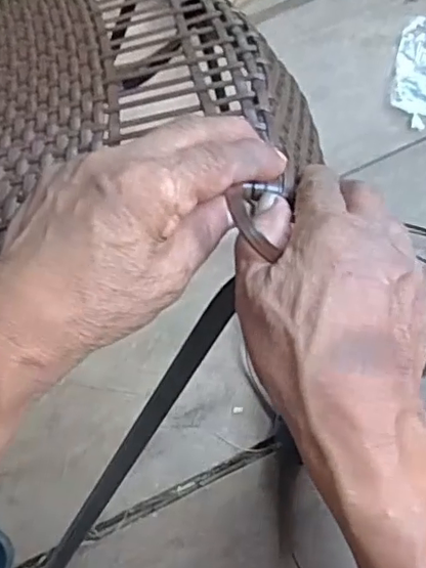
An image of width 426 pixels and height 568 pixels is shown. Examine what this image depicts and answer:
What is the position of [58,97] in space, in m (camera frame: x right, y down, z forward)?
(-0.096, -0.117, 0.397)

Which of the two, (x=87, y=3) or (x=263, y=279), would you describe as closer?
(x=263, y=279)

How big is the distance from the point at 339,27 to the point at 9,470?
2.761ft

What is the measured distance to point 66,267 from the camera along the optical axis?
0.767ft

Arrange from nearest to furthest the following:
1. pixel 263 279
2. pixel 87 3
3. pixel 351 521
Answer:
pixel 351 521
pixel 263 279
pixel 87 3

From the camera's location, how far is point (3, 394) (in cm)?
22.9

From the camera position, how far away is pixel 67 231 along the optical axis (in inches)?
9.34

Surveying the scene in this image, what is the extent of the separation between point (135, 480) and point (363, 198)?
0.663 metres

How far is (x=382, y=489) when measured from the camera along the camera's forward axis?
0.703 feet

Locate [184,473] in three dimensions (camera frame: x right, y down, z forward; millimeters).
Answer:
(-36, 256, 826)

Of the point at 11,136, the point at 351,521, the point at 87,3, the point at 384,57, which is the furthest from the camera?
the point at 384,57

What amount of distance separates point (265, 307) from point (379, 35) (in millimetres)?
893

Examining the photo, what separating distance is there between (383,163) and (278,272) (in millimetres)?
743

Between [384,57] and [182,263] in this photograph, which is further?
[384,57]

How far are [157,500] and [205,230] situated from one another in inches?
25.33

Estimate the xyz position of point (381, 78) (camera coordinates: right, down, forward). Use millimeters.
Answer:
(271, -330, 958)

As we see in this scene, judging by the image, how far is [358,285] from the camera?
234mm

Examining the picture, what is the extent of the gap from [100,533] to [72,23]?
0.624m

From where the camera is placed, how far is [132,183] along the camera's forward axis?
232 mm

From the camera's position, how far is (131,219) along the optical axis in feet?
0.765

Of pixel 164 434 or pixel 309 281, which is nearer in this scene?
pixel 309 281

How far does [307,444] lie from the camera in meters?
0.228

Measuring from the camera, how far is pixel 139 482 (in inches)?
32.78
